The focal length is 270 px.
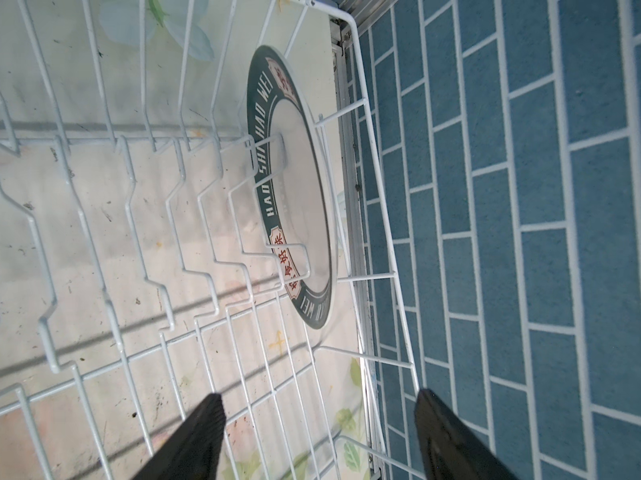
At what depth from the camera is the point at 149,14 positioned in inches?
9.37

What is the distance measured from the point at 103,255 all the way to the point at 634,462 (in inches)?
18.07

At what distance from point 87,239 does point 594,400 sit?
441 mm

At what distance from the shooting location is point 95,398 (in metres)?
0.193

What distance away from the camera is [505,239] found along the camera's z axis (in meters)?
0.291

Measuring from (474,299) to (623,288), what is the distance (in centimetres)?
11.9

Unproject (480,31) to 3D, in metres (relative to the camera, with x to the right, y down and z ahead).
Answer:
(0.172, -0.211, 0.306)

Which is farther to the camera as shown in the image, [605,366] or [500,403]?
[500,403]

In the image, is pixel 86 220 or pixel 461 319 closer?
pixel 86 220

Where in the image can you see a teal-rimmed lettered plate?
[299, 187]

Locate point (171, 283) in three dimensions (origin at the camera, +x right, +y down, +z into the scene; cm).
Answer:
(-12.9, 3.6, 22.9)

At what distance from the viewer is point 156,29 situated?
24.0 cm

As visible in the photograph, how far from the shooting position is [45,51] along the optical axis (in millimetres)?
194

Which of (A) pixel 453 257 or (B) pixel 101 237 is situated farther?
(A) pixel 453 257

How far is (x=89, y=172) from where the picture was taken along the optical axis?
0.203m

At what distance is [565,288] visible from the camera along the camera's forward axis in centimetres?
25.4

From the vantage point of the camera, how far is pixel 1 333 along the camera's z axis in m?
0.168

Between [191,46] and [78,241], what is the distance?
190mm
